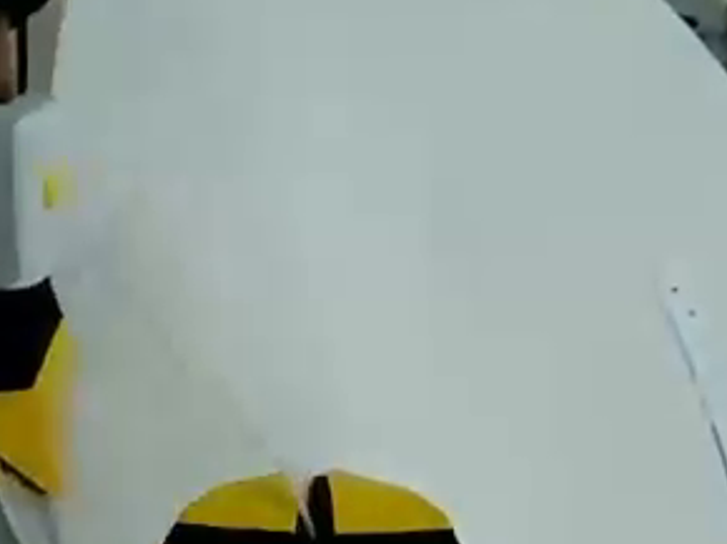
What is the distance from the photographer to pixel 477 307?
0.44m

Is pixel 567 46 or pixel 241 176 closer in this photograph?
pixel 241 176

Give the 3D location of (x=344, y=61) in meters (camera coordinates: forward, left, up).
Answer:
(0.541, 0.018, 0.227)

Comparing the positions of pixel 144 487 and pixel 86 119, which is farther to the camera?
pixel 86 119

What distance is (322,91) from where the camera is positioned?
1.673ft

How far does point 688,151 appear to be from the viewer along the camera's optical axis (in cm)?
65.7

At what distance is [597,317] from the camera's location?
46.8 centimetres

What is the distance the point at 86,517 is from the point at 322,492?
0.28 metres

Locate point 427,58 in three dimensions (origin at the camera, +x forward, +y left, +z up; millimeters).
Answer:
(580, -78, 246)

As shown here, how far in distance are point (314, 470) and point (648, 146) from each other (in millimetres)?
585

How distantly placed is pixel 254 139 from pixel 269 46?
13.9 centimetres

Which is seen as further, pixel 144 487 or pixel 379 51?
pixel 379 51

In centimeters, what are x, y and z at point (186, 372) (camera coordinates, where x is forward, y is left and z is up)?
(34.9, 12.1, -7.2)

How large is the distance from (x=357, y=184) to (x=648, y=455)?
0.37 metres

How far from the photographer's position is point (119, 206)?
15.39 inches

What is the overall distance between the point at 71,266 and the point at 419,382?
0.908ft

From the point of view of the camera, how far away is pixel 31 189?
0.07 m

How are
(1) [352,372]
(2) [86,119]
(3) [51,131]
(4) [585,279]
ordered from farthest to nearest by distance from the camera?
(4) [585,279], (2) [86,119], (1) [352,372], (3) [51,131]

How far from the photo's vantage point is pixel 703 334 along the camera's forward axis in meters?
0.50

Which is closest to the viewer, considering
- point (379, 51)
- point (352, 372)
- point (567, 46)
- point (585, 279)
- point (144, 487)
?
point (144, 487)

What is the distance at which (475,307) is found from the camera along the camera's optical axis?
43.6cm

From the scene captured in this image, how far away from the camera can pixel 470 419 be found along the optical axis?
389mm

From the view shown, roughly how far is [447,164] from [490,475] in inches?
11.43
